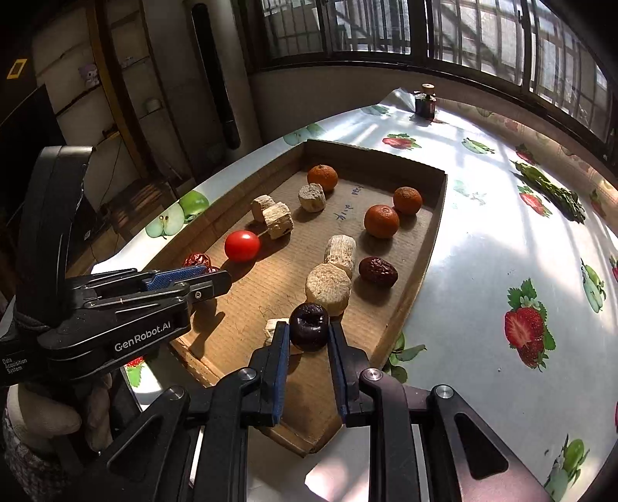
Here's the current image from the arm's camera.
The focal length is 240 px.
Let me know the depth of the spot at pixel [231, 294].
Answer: 19.7 centimetres.
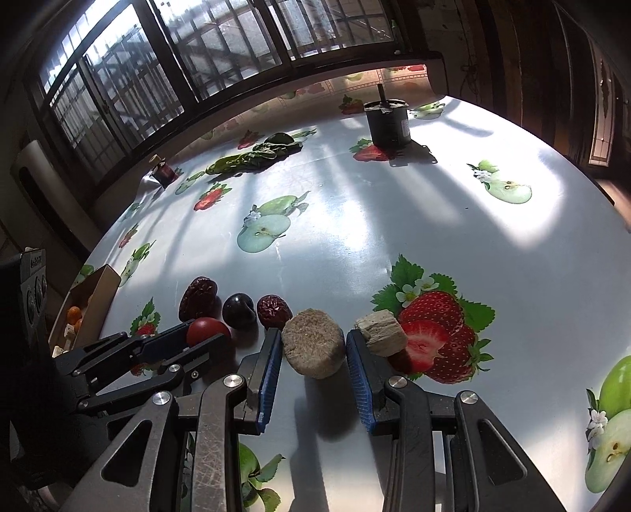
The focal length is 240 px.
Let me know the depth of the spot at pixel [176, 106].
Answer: 104.8 centimetres.
